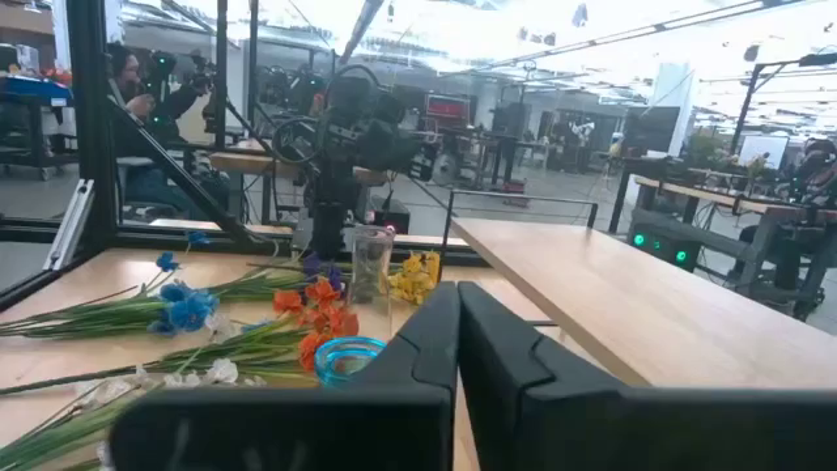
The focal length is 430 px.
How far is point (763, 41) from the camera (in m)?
3.840
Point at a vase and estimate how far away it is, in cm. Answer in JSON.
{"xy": [370, 253], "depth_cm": 51.1}
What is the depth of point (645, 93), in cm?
437.7
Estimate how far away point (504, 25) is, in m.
4.410
